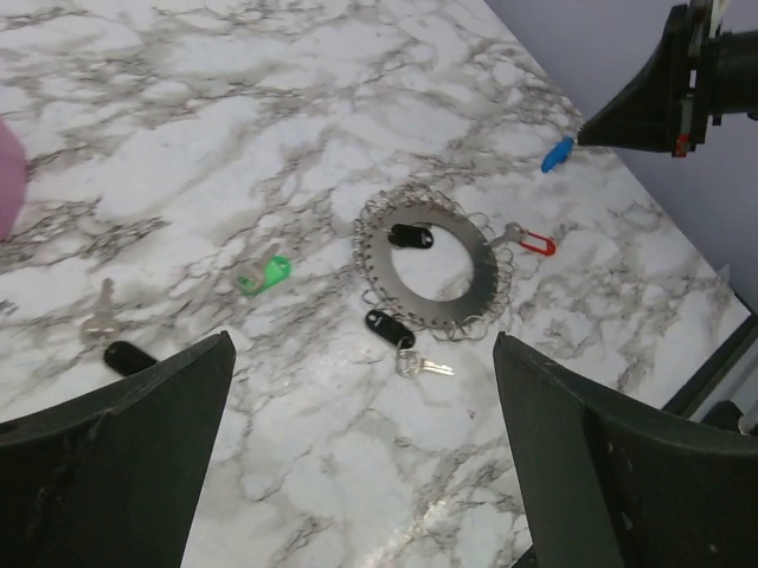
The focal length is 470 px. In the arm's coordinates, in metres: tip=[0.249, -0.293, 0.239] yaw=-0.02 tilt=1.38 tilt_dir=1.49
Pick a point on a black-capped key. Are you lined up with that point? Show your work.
Black-capped key: pixel (404, 236)
Spot straight below the gripper: (277, 454)
Error right in the image ~ 0.098 m
Error up in the image ~ 0.204 m
Image right, in the arm's axes = (cos(yaw), sin(yaw)) = (cos(-0.02), sin(-0.02)) = (1.000, -0.020)
Image up, in the arm's axes = (-sin(yaw), cos(yaw)) = (0.020, 1.000)
Move = error right * image right + error up * image up = 0.098 * (1.000, -0.020) + 0.204 * (0.020, 1.000) = (0.102, 0.202) m
New position = tip + move = (0.249, -0.293) + (0.102, 0.202) = (0.351, -0.091) m
Distance to move = sqrt(0.102**2 + 0.202**2) = 0.226 m
Lined up (within 0.02 m)? 0.226 >= 0.02, so no
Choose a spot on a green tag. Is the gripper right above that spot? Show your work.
Green tag: pixel (277, 271)
Spot straight below the gripper: (277, 454)
Error right in the image ~ -0.016 m
Error up in the image ~ 0.148 m
Image right, in the arm's axes = (cos(yaw), sin(yaw)) = (cos(-0.02), sin(-0.02)) = (1.000, -0.020)
Image up, in the arm's axes = (-sin(yaw), cos(yaw)) = (0.020, 1.000)
Move = error right * image right + error up * image up = -0.016 * (1.000, -0.020) + 0.148 * (0.020, 1.000) = (-0.013, 0.148) m
New position = tip + move = (0.249, -0.293) + (-0.013, 0.148) = (0.236, -0.145) m
Distance to move = sqrt((-0.013)**2 + 0.148**2) = 0.149 m
Lined up (within 0.02 m)? 0.149 >= 0.02, so no
